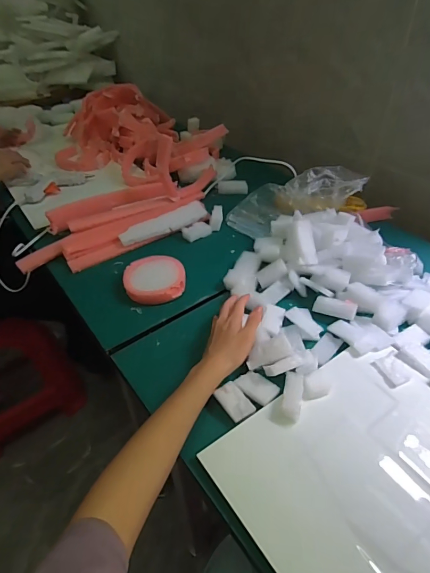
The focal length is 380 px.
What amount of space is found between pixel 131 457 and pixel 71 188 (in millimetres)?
692

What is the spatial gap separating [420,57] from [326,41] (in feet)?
0.754

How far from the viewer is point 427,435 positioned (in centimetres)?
42.4

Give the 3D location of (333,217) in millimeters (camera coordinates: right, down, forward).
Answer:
(205, -119, 651)

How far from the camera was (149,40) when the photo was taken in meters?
1.486

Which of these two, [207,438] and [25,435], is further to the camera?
[25,435]

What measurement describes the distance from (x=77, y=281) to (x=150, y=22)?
51.45 inches

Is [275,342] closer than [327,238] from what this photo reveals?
Yes

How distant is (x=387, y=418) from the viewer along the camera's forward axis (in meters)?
0.437

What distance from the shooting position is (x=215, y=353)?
0.463m

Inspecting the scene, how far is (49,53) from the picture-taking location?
152.9cm

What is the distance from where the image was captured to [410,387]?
0.462m

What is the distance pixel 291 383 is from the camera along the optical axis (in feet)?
1.473

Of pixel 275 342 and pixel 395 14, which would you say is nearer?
pixel 275 342

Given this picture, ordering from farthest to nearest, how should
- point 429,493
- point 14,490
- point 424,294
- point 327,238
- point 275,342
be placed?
point 14,490
point 327,238
point 424,294
point 275,342
point 429,493

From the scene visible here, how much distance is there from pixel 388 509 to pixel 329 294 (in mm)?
287

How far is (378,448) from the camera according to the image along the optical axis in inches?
16.29

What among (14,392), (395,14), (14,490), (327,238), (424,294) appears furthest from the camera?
(14,392)

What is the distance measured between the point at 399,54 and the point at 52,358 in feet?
4.064

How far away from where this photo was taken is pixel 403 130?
79.9 centimetres

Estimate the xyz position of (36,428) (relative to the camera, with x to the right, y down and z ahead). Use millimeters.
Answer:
(-567, 452, 1198)

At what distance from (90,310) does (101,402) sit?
0.795 m

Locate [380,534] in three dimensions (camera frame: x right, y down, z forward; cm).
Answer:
(15.5, 23.3, 35.4)
